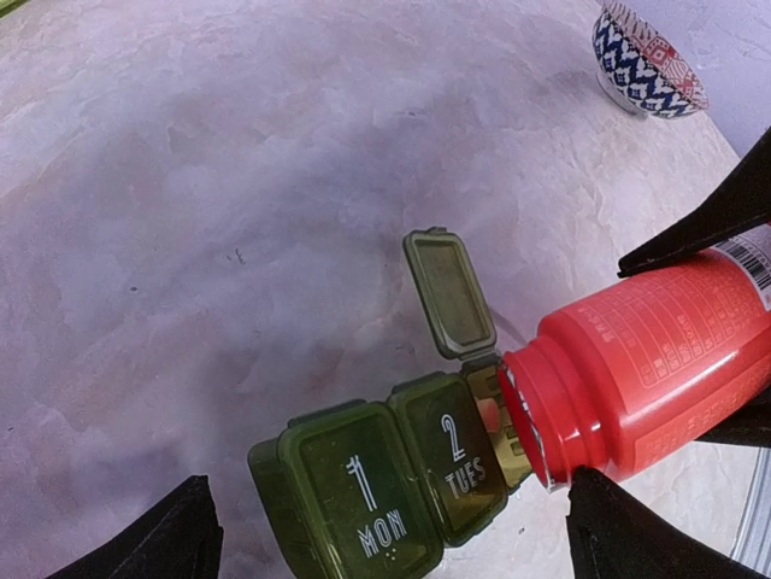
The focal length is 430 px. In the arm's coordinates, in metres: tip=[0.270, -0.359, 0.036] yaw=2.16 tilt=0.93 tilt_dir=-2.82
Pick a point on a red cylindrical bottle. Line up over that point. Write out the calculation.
Red cylindrical bottle: pixel (639, 367)
Spot straight below the gripper: (392, 500)
Offset right in the picture ≈ 0.041 m
Offset up in the picture ≈ 0.024 m
Picture right, in the arm's axes = (cos(yaw), sin(yaw)) = (cos(2.16), sin(2.16)) = (-0.556, 0.831)
Picture up, in the arm's axes = (-sin(yaw), cos(yaw)) = (-0.831, -0.556)
Move = offset right × picture right + offset up × picture up = 0.041 × (-0.556, 0.831) + 0.024 × (-0.831, -0.556) = (-0.043, 0.021) m
Target = tip + move = (0.270, -0.359) + (-0.043, 0.021) = (0.227, -0.338) m
Length of the move = √((-0.043)² + 0.021²) = 0.048 m
Already lined up (within 0.02 m)? 0.048 ≥ 0.02, so no
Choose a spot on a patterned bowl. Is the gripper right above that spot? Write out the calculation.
Patterned bowl: pixel (646, 77)
Spot straight below the gripper: (392, 500)
Offset right in the picture ≈ 0.184 m
Offset up in the picture ≈ 0.233 m
Picture right, in the arm's axes = (cos(yaw), sin(yaw)) = (cos(2.16), sin(2.16)) = (-0.556, 0.831)
Picture up, in the arm's axes = (-sin(yaw), cos(yaw)) = (-0.831, -0.556)
Move = offset right × picture right + offset up × picture up = 0.184 × (-0.556, 0.831) + 0.233 × (-0.831, -0.556) = (-0.296, 0.023) m
Target = tip + move = (0.270, -0.359) + (-0.296, 0.023) = (-0.026, -0.336) m
Length of the move = √((-0.296)² + 0.023²) = 0.297 m
Lined up (within 0.02 m)? 0.297 ≥ 0.02, so no
